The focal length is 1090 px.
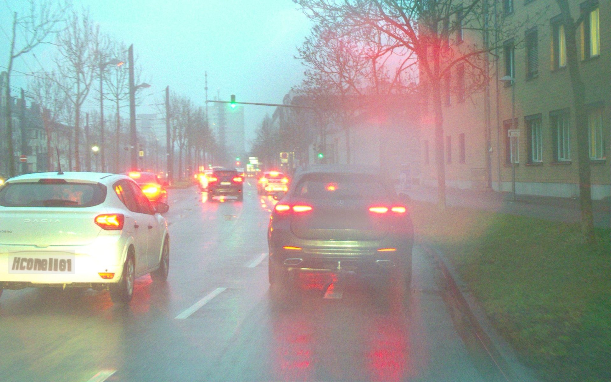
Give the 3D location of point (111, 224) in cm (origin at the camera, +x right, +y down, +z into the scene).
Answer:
(-201, 39, 1144)

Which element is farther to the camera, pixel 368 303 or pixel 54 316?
pixel 368 303

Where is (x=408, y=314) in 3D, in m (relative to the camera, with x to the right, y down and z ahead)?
(1.25, 1.51, 13.04)

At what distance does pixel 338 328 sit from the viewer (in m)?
13.0

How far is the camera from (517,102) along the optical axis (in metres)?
48.9

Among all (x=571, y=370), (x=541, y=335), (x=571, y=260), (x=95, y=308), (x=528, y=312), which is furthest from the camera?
(x=571, y=260)

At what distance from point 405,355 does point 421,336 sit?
0.29m

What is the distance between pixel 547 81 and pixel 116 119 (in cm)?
3469

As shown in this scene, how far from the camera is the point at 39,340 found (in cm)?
1117

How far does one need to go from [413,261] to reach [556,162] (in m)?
30.9

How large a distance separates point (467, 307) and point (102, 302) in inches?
169

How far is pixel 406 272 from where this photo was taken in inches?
515

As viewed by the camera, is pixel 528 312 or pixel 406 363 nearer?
pixel 528 312

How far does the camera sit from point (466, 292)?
13254 mm

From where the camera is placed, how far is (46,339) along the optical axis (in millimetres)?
11105

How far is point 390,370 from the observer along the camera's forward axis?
12983 millimetres

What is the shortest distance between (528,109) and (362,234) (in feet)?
115

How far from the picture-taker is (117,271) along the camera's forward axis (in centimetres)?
1134

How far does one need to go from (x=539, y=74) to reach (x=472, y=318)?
36091 mm

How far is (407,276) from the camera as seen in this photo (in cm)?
1310

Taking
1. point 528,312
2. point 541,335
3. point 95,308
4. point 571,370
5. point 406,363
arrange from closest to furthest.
point 571,370 → point 541,335 → point 528,312 → point 95,308 → point 406,363

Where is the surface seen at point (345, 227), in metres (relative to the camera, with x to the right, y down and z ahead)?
(0.51, 0.48, 13.10)

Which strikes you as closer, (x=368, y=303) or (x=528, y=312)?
(x=528, y=312)
